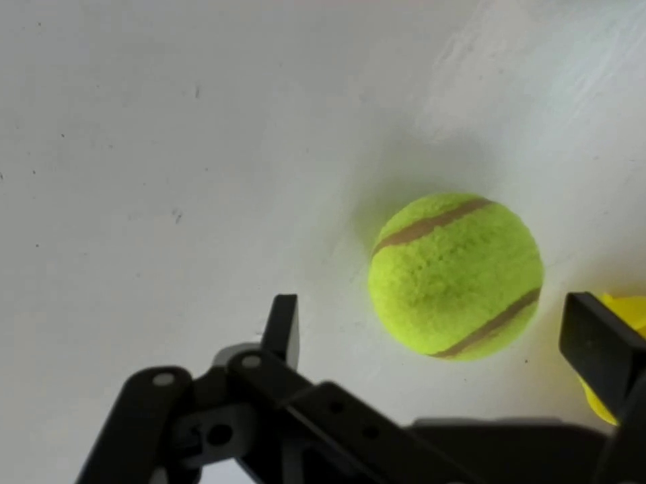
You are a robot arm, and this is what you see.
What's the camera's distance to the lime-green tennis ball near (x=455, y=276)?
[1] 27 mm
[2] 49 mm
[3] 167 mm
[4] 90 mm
[3] 167 mm
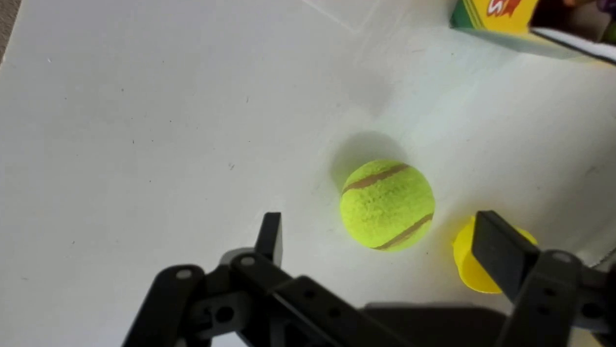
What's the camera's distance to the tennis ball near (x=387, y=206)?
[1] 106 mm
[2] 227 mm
[2] 227 mm
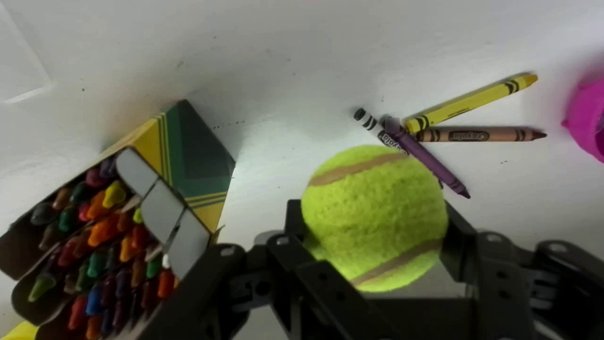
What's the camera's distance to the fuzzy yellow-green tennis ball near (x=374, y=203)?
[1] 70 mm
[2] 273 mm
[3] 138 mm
[3] 138 mm
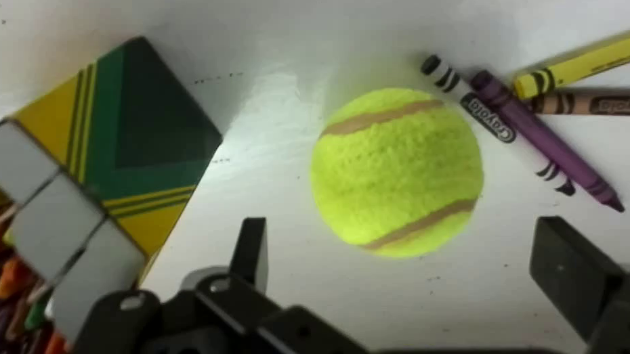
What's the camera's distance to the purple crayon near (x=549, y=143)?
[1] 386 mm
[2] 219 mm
[2] 219 mm
